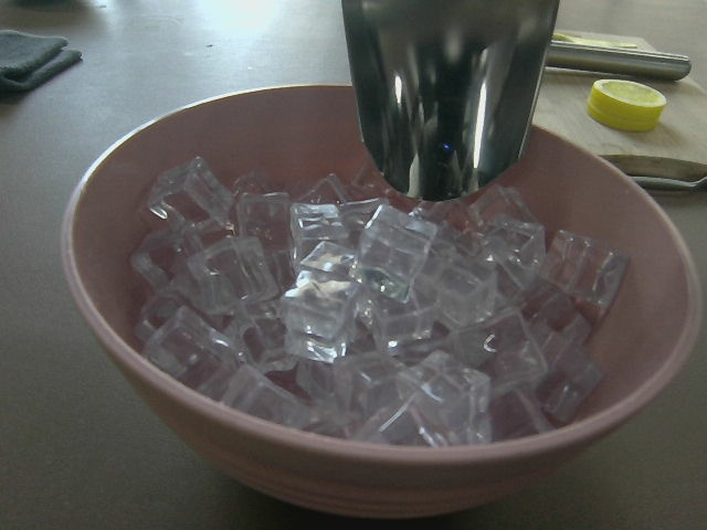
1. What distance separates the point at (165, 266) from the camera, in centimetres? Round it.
20cm
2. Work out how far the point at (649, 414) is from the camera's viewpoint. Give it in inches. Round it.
9in
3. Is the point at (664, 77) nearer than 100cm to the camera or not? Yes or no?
yes
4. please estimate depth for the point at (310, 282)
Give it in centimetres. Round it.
19cm
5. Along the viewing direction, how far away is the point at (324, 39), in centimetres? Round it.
59cm
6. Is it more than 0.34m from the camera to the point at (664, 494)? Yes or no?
no
